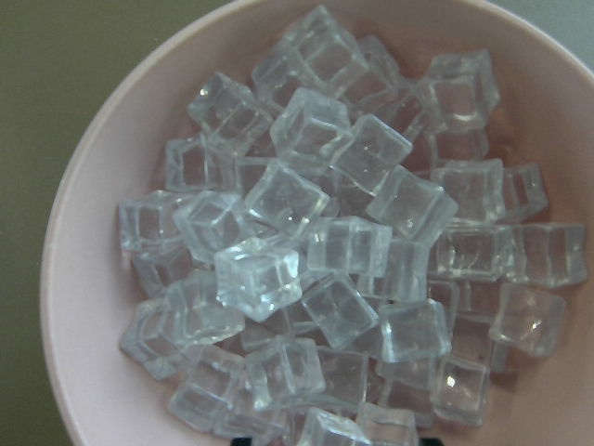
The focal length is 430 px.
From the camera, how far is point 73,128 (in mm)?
244

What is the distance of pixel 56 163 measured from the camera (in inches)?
9.52

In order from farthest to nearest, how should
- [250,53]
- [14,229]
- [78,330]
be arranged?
[14,229] → [250,53] → [78,330]

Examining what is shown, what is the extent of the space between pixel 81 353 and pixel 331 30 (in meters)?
0.141

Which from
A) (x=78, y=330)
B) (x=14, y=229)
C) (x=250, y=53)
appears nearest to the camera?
(x=78, y=330)

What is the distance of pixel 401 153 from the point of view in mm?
162

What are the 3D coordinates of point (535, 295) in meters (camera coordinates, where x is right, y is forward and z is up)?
(0.095, 0.171, -0.030)

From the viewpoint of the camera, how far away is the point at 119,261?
169 mm

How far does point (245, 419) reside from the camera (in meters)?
0.170

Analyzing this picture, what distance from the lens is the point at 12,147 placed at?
24.3 centimetres

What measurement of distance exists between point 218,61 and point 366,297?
10.5cm

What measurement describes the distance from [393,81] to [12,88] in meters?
0.219

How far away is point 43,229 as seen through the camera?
0.777ft

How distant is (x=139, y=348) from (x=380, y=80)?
0.456 ft

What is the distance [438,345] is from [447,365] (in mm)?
27

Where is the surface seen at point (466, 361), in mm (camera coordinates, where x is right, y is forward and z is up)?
(70, 178, -58)

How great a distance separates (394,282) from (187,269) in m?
0.081

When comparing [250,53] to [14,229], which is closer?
[250,53]

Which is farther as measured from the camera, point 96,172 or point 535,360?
point 535,360

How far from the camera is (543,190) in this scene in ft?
0.575

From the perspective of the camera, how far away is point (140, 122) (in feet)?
0.513

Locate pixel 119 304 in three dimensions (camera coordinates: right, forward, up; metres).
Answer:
(-0.070, 0.168, -0.032)
